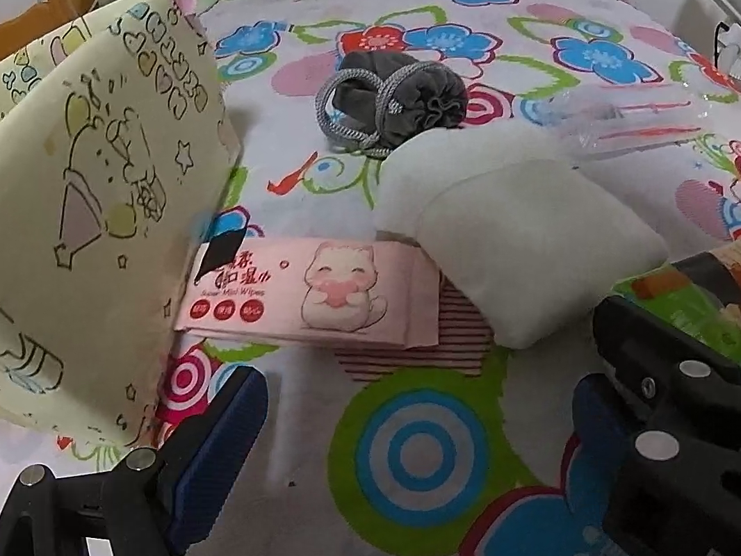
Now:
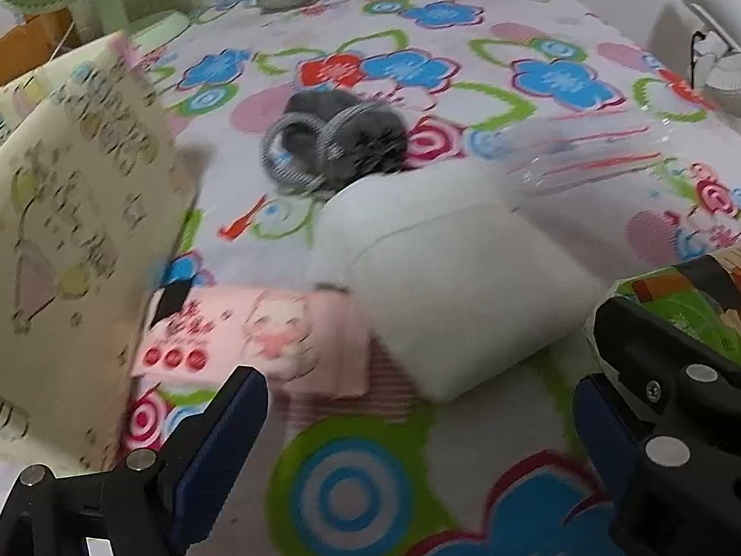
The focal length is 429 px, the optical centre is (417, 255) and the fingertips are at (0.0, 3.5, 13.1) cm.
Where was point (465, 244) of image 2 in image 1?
[535, 195]
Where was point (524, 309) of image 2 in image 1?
[594, 261]
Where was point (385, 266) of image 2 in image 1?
[455, 214]
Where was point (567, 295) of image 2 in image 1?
[634, 248]
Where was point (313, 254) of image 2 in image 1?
[374, 205]
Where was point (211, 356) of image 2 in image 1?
[268, 306]
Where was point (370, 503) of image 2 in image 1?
[445, 459]
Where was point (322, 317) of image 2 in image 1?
[387, 268]
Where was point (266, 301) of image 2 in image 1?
[327, 251]
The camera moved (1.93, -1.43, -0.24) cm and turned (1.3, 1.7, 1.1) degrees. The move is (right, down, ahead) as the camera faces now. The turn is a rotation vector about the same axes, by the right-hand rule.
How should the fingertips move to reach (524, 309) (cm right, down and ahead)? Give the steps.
Same point in image 1: (594, 261)
Lens distortion: too large to triangulate
Depth ≈ 12.9 cm
Right of the camera = (x - centre x) · depth / focal length = (524 - 417) · 12.9 / 429 = 3.2 cm
Down from the camera = (y - centre y) · depth / focal length = (309 - 255) · 12.9 / 429 = 1.6 cm
From the fingertips = (right, down, depth) - fingertips = (3.2, 1.6, 12.9) - (0.0, 3.5, 13.1) = (3.2, -1.9, -0.2) cm
If I closed now, would that point be between the fingertips? no
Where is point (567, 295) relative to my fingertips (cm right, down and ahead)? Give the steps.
Same point in image 1: (634, 248)
Lens distortion: too large to triangulate
Depth ≈ 13.4 cm
Right of the camera ≈ 4.9 cm
Down from the camera ≈ 1.3 cm
From the fingertips = (right, down, depth) - fingertips = (4.9, 1.3, 13.4) - (0.0, 3.5, 13.1) = (4.9, -2.2, 0.3) cm
If I closed now, would that point be between the fingertips? no
